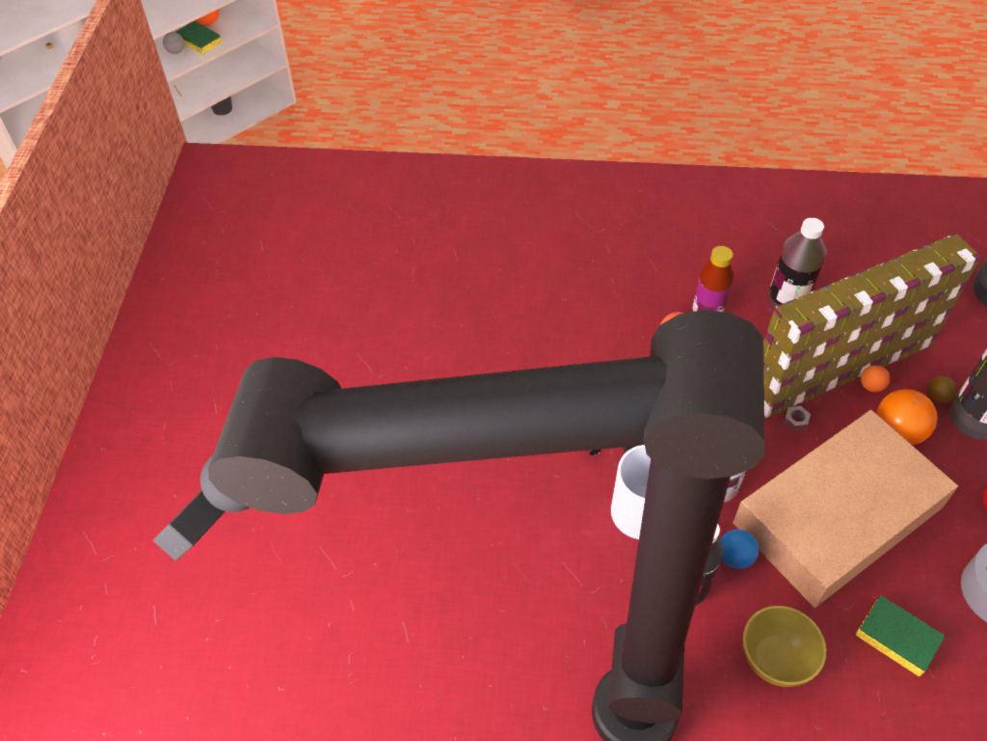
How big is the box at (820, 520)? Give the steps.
Actual span ≈ 25.5 cm
Opposite edges: (769, 561), (913, 448)
Span in pixels = √((913 - 769)² + (561 - 448)²) = 183 px
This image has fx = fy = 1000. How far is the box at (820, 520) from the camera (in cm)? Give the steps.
Distance = focal length × actual span / span in pixels = 1000 × 25.5 / 183 = 139.3 cm
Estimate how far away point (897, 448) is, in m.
1.36
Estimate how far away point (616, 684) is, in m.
1.07
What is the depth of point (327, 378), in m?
0.72
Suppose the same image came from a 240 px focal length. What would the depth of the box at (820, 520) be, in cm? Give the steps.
Distance = focal length × actual span / span in pixels = 240 × 25.5 / 183 = 33.4 cm
